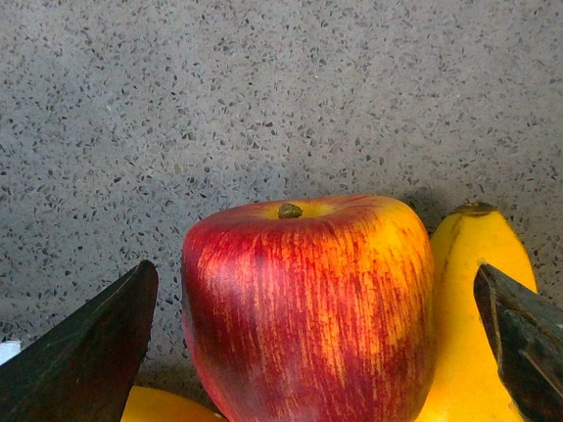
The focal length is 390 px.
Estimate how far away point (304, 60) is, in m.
0.18
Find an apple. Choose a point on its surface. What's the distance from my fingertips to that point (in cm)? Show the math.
Where the fingertips would meet: pixel (310, 274), depth ~ 10.2 cm
Apple: pixel (306, 302), depth ~ 8.0 cm
Forward = object depth - fingertip depth = 8.0 - 10.2 = -2.2 cm
Right of the fingertips ~ -0.3 cm
Down from the fingertips ~ 0.1 cm
Distance = sqrt(forward**2 + right**2 + down**2) = sqrt((-2.2)**2 + (-0.3)**2 + 0.1**2) = 2.2 cm
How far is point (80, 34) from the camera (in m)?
0.19
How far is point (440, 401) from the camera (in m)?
0.11
